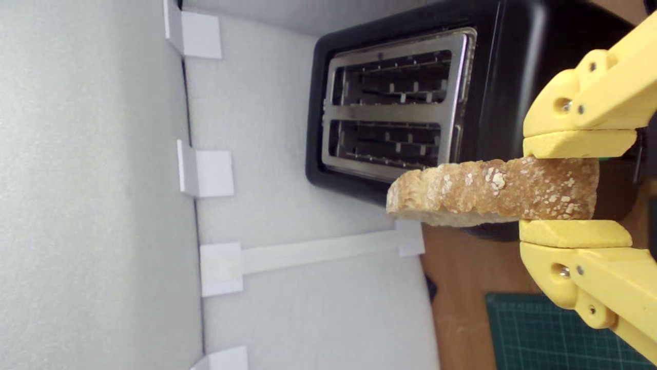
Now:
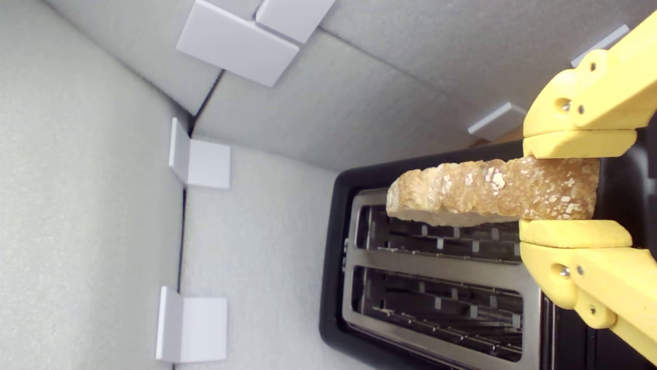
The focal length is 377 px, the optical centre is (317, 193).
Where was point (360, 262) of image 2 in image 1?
[335, 117]
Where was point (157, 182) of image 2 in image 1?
[159, 53]
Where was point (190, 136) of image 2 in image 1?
[180, 9]
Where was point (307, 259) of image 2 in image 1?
[296, 120]
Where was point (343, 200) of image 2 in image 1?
[321, 65]
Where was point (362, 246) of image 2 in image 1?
[337, 103]
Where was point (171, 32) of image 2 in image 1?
out of view
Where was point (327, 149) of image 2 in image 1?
[309, 15]
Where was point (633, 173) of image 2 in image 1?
[525, 26]
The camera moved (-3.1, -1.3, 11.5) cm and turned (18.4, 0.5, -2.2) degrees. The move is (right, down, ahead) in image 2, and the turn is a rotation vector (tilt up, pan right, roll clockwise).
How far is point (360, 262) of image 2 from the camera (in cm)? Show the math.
In image 1: (335, 117)
Lens distortion: small
With the camera's turn undone = (335, 117) rotated by (-18.4, -0.5, 2.2) degrees = (332, 240)
Shift in x = 332 - 360 = -28 px
Pixels from centre = 332 - 317 = 15 px
Depth = (focal length * move right - pixels from centre * move ahead) / shift = (377 * (-3.1) - 15 * 11.5) / (-28) = (-1168.7 - 172.5) / (-28) = -1341.2 / (-28) = 47.9 cm
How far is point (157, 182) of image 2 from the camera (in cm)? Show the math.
In image 1: (159, 53)
Lens distortion: small
With the camera's turn undone = (159, 53) rotated by (-18.4, -0.5, 2.2) degrees = (168, 174)
Shift in x = 168 - 157 = 11 px
Pixels from centre = 168 - 317 = -149 px
Depth = (focal length * move right - pixels from centre * move ahead) / shift = (377 * (-3.1) - (-149) * 11.5) / 11 = (-1168.7 - (-1713.5)) / 11 = 544.8 / 11 = 49.5 cm
